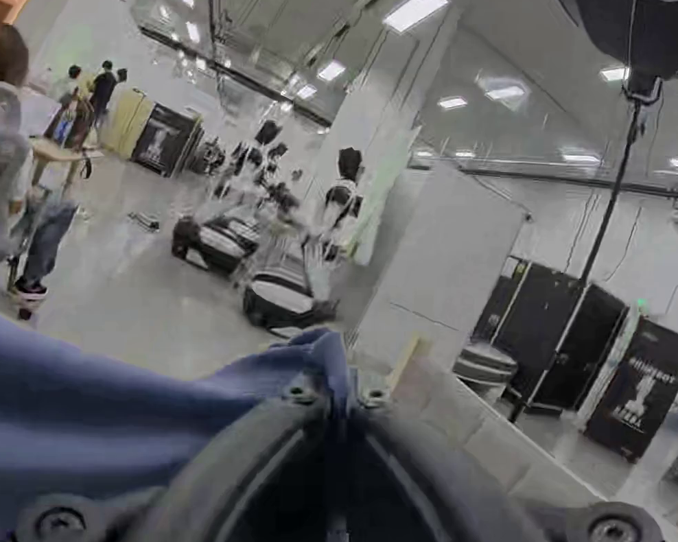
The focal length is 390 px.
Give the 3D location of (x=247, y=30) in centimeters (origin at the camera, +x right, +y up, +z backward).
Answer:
(-209.6, 524.9, -735.7)

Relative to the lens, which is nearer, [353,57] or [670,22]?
[670,22]

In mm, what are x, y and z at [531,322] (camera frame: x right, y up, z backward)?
(2022, -603, -3832)

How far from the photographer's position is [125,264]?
8.779ft

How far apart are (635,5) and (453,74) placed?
6.794m

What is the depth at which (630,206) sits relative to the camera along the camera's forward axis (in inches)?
222.59

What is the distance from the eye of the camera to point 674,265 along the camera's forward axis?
472.5 cm

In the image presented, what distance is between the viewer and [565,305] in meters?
3.471

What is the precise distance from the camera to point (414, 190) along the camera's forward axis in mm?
3159

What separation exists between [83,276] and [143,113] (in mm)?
5293

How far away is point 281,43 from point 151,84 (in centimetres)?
298.5

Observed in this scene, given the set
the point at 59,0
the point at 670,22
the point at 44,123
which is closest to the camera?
the point at 670,22

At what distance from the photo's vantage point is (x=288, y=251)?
13.055 feet

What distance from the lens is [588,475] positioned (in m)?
2.620

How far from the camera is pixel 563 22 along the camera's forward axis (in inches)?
165.70

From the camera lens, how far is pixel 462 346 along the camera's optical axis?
3.320 meters

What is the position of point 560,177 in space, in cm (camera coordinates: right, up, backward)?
(451.8, 174.8, -692.4)

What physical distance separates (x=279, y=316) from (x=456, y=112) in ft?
19.684

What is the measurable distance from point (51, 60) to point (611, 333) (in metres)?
8.807

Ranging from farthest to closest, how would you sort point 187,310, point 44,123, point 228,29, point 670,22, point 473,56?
1. point 228,29
2. point 473,56
3. point 187,310
4. point 44,123
5. point 670,22

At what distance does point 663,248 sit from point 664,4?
649.6cm

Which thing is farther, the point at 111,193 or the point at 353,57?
the point at 353,57

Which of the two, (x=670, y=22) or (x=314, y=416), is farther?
(x=670, y=22)
